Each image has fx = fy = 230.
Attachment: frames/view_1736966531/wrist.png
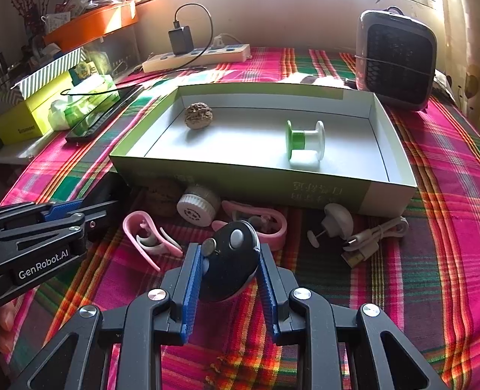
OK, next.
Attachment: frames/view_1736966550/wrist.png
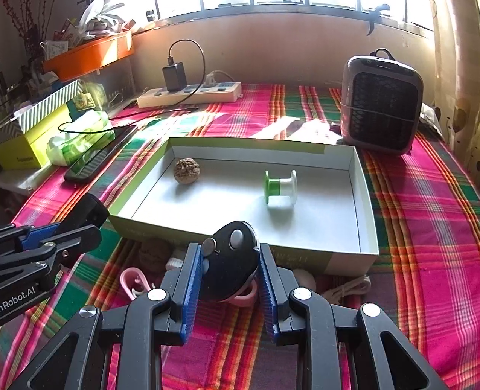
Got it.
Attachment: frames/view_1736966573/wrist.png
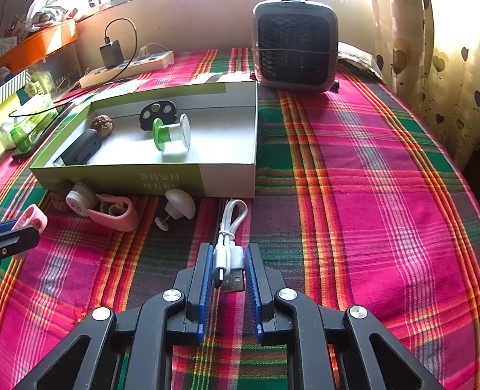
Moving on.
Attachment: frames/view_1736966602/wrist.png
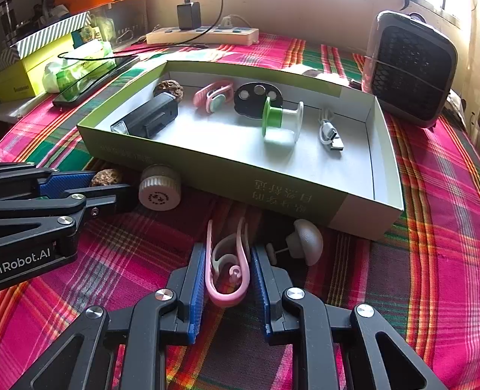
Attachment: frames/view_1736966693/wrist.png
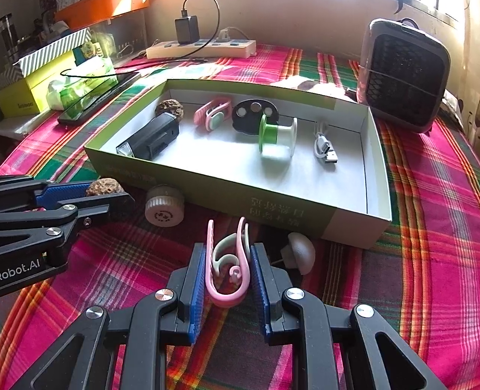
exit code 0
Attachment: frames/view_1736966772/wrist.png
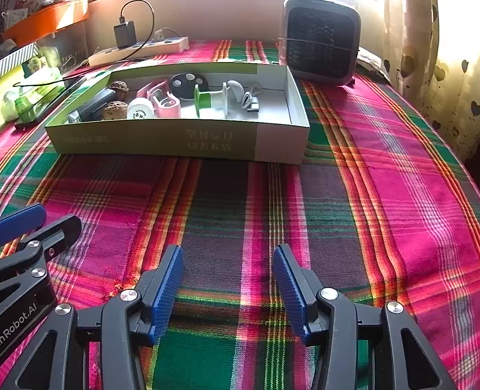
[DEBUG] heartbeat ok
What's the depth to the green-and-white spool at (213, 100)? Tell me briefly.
It's roughly 0.205 meters from the lens.
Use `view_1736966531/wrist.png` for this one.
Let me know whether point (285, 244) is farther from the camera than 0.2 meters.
No
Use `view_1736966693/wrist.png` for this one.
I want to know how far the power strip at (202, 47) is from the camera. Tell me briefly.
It's roughly 0.403 meters from the lens.
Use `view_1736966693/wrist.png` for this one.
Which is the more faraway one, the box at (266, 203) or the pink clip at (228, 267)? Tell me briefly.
My answer is the box.
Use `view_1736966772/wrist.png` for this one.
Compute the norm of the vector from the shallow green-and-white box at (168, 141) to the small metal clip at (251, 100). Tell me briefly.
Close to 0.101 meters.
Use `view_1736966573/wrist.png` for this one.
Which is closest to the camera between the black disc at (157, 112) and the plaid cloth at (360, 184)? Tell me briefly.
It looks like the plaid cloth is nearer.
